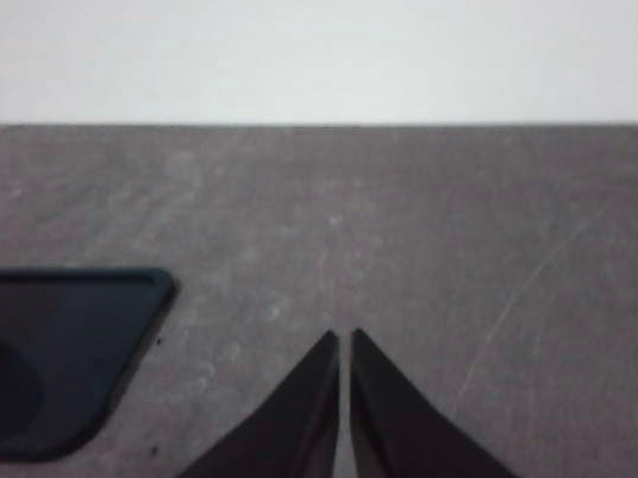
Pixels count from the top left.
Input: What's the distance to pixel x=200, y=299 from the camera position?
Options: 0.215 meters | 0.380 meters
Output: 0.380 meters
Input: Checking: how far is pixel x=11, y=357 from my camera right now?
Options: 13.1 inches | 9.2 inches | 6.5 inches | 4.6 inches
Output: 13.1 inches
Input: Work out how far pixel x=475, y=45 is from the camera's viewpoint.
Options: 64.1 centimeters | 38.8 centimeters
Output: 64.1 centimeters
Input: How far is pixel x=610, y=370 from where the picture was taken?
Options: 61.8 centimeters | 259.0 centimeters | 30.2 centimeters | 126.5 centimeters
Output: 30.2 centimeters
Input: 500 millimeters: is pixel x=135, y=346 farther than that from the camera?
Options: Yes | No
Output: No
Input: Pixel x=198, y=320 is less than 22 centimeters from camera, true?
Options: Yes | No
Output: No
